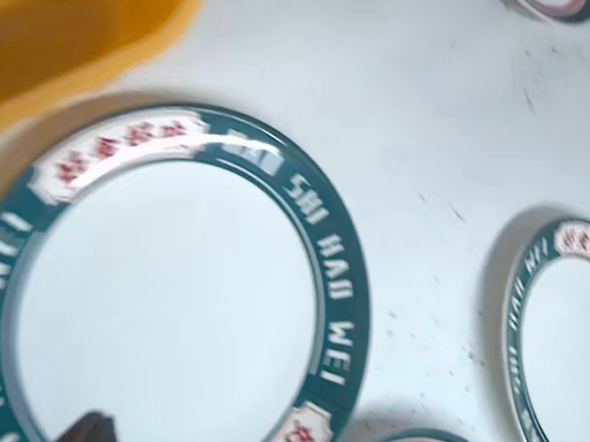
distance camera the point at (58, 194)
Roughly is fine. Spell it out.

Twenty-eight centimetres

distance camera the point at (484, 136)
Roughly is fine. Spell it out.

Forty-two centimetres

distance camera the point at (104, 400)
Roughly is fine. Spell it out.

Twenty-eight centimetres

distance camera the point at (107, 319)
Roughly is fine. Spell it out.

Twenty-nine centimetres

